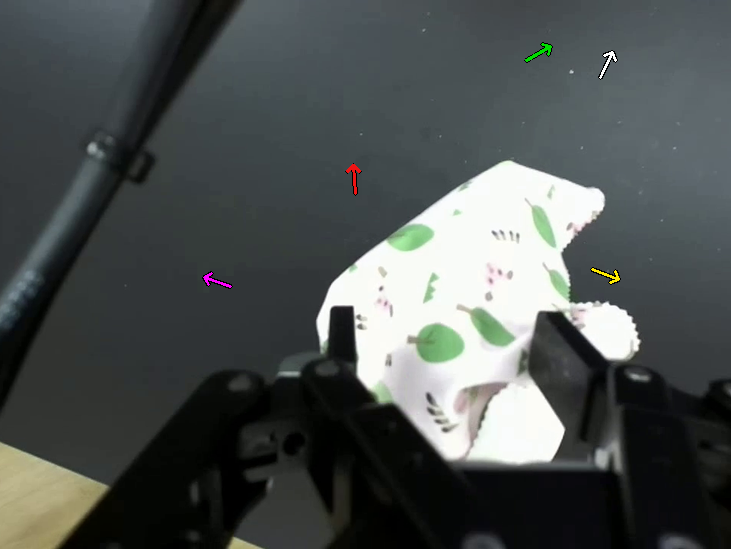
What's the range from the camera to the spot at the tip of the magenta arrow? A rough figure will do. 50 cm
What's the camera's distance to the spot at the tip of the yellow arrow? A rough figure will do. 47 cm
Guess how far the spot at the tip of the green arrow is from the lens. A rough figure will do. 45 cm
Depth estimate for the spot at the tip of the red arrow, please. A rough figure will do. 47 cm
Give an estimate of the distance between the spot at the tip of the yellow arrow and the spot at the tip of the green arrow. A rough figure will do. 20 cm
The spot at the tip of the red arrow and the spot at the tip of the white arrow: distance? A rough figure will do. 22 cm
